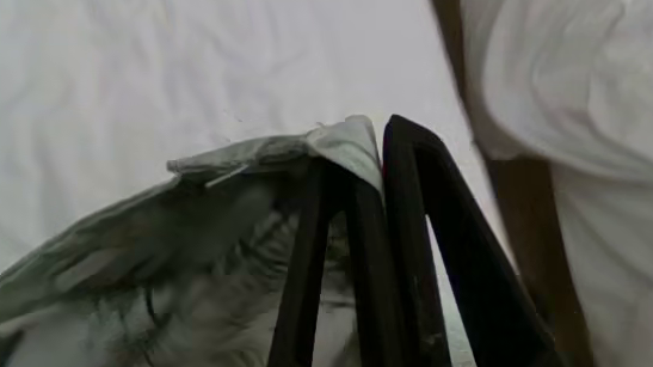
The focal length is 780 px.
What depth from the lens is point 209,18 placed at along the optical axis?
2.562 feet

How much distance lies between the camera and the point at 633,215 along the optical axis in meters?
1.240

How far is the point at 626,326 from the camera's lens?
1.193 meters

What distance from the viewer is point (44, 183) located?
2.012 ft

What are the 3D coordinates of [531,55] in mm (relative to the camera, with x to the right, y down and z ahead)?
(343, -216, 1295)

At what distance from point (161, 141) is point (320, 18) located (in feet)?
0.880

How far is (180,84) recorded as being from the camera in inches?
28.47

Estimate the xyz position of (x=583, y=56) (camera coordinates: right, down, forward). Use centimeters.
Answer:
(41.1, -20.5, 124.1)

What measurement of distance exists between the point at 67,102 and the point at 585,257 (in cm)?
94.0

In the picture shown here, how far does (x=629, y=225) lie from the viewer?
1242 millimetres

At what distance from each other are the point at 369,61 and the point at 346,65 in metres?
0.034

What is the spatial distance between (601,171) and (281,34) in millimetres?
667

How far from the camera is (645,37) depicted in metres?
1.178

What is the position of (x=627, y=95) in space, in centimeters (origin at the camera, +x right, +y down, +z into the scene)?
(46.4, -13.8, 119.5)

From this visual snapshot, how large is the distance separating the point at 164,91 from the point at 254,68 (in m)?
0.106

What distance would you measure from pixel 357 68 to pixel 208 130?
0.704ft

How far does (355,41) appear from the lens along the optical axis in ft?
2.854

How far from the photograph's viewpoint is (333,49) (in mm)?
845
